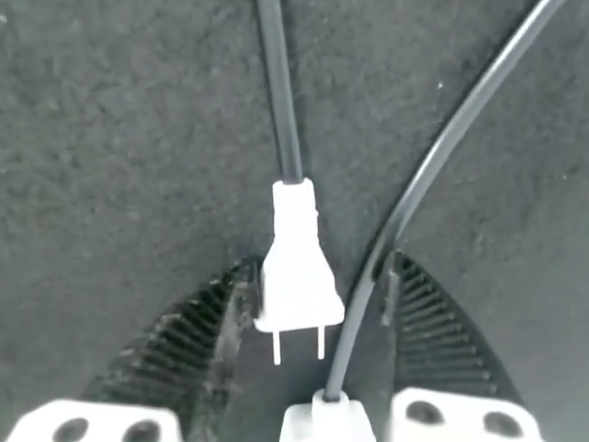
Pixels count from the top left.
- I want to know how far point [544, 418] is from the camera.
- 18.2 centimetres
- Camera distance of the white two-prong plug at [296, 277]?
- 12.1 centimetres
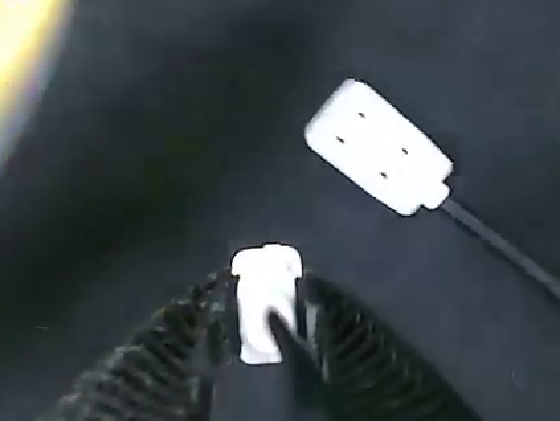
- I want to know how far the white two-prong plug at [268, 282] is from the camera.
- 13.0 centimetres
- Camera distance of point [475, 179]?
- 24.0 centimetres
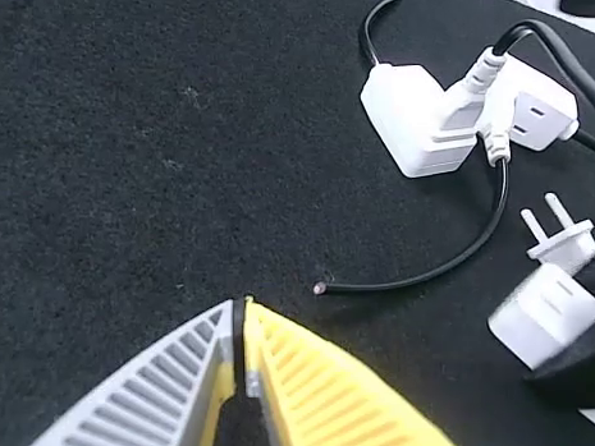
- I want to know how far the white adapter at [416, 120] is from the camera.
- 23.0 centimetres
- Camera distance of point [151, 31]?
- 23.7 centimetres
